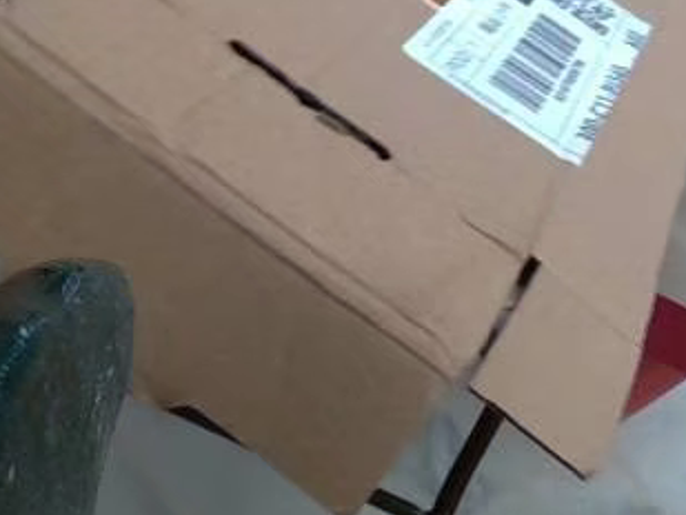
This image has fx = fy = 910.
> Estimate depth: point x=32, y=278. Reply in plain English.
The estimated depth of point x=32, y=278 from the camera is 8.7 centimetres.
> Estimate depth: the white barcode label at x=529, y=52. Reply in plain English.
The estimated depth of the white barcode label at x=529, y=52 from the camera is 23.0 centimetres.
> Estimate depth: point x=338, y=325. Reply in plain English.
The estimated depth of point x=338, y=325 from the camera is 14.3 centimetres.
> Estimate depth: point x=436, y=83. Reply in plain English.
The estimated depth of point x=436, y=83 from the camera is 20.0 centimetres.
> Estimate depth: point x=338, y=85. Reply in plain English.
The estimated depth of point x=338, y=85 from the camera is 18.3 centimetres.
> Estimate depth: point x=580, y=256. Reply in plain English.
The estimated depth of point x=580, y=256 from the camera is 18.0 centimetres.
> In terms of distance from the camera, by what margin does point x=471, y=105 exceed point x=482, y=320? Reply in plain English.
With point x=482, y=320 set to zero depth, point x=471, y=105 sits at 4.7 centimetres.
